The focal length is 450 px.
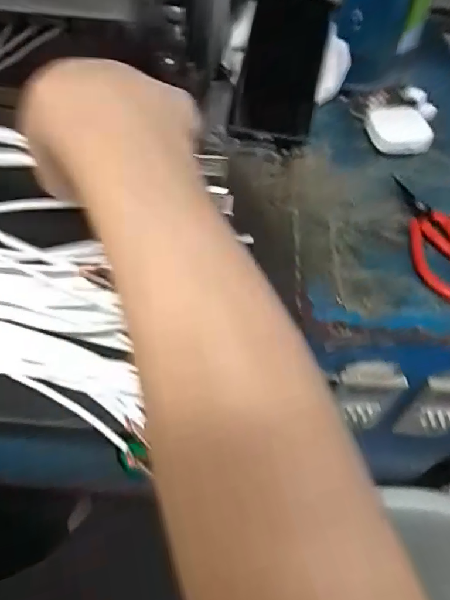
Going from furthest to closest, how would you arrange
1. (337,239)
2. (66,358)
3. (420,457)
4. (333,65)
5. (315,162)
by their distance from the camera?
(420,457)
(333,65)
(315,162)
(337,239)
(66,358)

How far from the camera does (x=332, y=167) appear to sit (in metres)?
0.383

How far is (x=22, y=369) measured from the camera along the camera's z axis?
0.848 ft

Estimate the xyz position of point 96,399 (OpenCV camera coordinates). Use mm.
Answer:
(-71, 55, 250)

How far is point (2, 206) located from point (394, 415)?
1.093 feet

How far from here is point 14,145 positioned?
0.281 m

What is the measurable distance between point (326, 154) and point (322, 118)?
5.7 cm

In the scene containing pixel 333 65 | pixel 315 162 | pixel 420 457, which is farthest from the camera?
pixel 420 457

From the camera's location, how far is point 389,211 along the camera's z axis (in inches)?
14.16

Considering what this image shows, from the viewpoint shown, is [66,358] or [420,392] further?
[420,392]

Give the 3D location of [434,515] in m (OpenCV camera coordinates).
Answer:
(0.247, 0.254, 0.530)

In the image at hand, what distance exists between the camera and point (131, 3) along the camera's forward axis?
1.046ft

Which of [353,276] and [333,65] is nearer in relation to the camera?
[353,276]

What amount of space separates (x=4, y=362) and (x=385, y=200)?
305 millimetres

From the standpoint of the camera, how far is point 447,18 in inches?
64.60

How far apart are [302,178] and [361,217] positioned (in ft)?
0.191

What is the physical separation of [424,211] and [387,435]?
200 millimetres

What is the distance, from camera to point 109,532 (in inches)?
16.35

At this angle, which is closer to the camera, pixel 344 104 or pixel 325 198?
pixel 325 198

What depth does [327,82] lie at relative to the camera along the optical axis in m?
0.431

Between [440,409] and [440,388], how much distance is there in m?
0.039

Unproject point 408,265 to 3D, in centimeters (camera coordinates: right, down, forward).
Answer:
(13.1, -2.5, 32.2)

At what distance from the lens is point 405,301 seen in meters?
0.304
